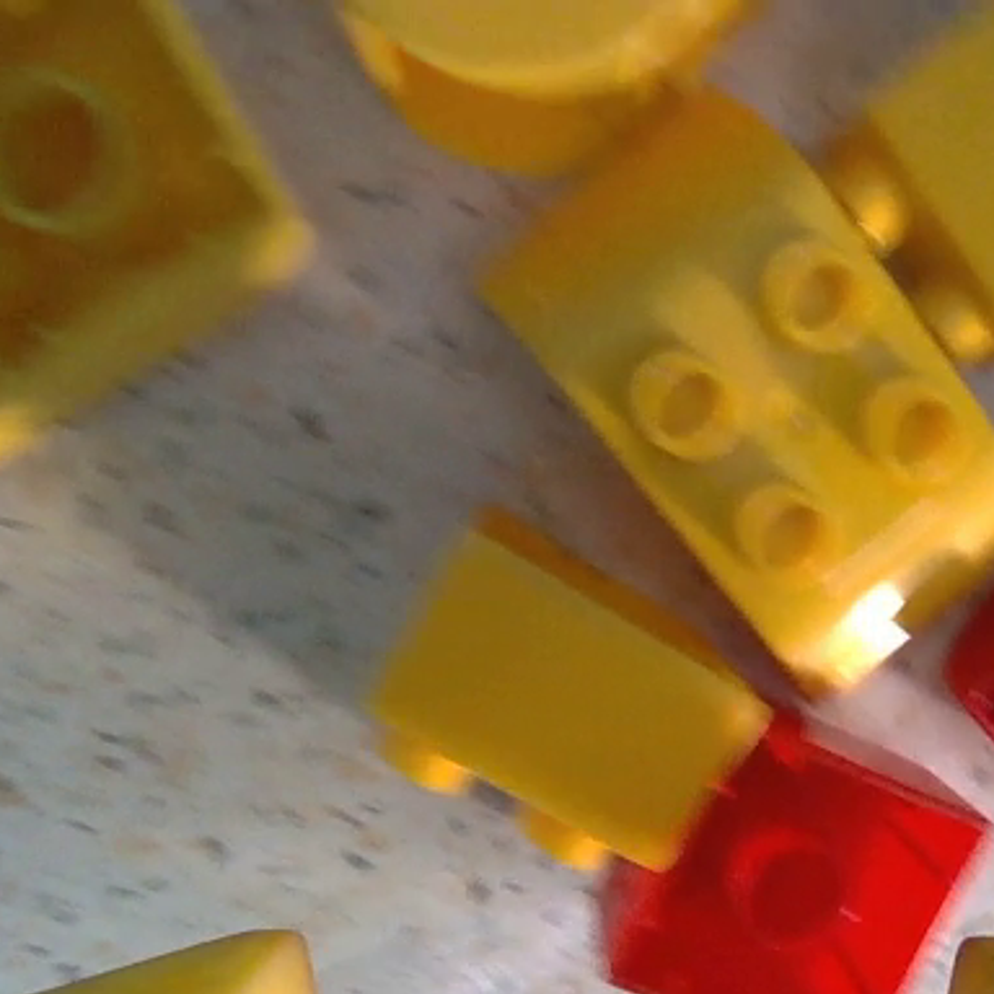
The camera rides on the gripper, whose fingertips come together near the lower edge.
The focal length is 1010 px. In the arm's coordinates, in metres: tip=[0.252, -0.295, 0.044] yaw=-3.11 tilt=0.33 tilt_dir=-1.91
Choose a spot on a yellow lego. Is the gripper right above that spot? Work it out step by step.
Yellow lego: at (702, 298)
Going straight down, the gripper lands at: (614, 932)
Gap right in the picture ≈ 0.009 m
Gap up in the picture ≈ 0.063 m
Picture right, in the arm's axes = (cos(yaw), sin(yaw)) = (cos(-3.11), sin(-3.11)) = (-1.000, -0.032)
Picture up, in the arm's axes = (-sin(yaw), cos(yaw)) = (0.032, -1.000)
Move = gap right × picture right + gap up × picture up = 0.009 × (-1.000, -0.032) + 0.063 × (0.032, -1.000) = (-0.007, -0.063) m
New position = tip + move = (0.252, -0.295) + (-0.007, -0.063) = (0.245, -0.358) m
Distance to move = √((-0.007)² + (-0.063)²) = 0.063 m
Lined up (within 0.02 m)? 0.063 ≥ 0.02, so no
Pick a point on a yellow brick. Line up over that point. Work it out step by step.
Yellow brick: at (542, 679)
Going straight down, the gripper lands at: (614, 932)
Gap right in the picture ≈ -0.007 m
Gap up in the picture ≈ 0.028 m
Picture right, in the arm's axes = (cos(yaw), sin(yaw)) = (cos(-3.11), sin(-3.11)) = (-1.000, -0.032)
Picture up, in the arm's axes = (-sin(yaw), cos(yaw)) = (0.032, -1.000)
Move = gap right × picture right + gap up × picture up = -0.007 × (-1.000, -0.032) + 0.028 × (0.032, -1.000) = (0.008, -0.028) m
New position = tip + move = (0.252, -0.295) + (0.008, -0.028) = (0.260, -0.323) m
Distance to move = √(0.008² + (-0.028)²) = 0.029 m
Lined up to begin with (within 0.02 m)? 0.029 ≥ 0.02, so no
